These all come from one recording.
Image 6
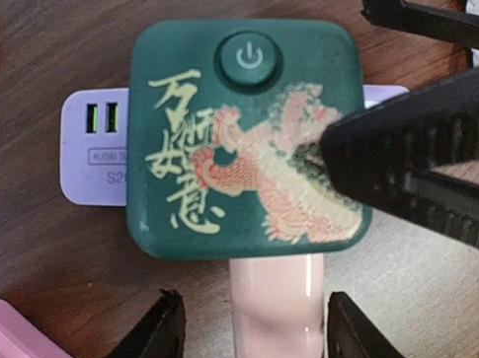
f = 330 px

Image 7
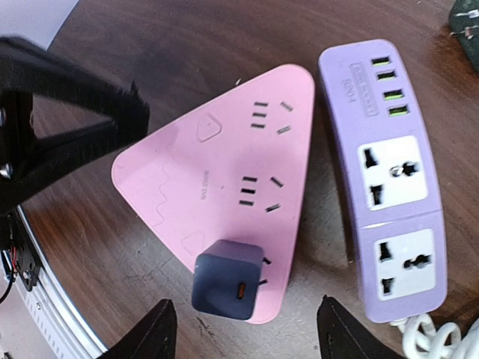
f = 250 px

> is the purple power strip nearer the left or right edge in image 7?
right
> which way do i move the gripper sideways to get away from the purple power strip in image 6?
right
